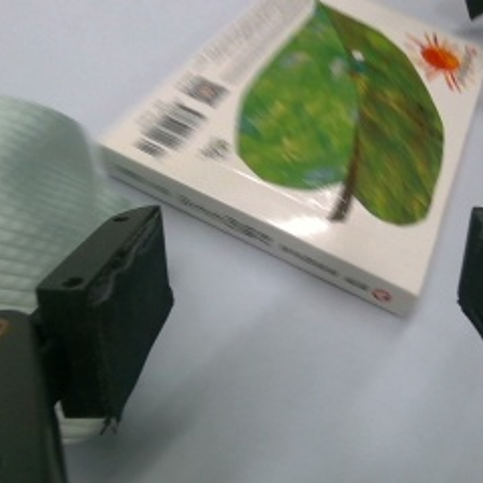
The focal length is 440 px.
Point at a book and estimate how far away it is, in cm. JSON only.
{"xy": [294, 137], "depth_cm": 17.6}
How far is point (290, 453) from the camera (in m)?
0.129
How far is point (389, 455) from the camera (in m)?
0.133
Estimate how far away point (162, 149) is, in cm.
16.0
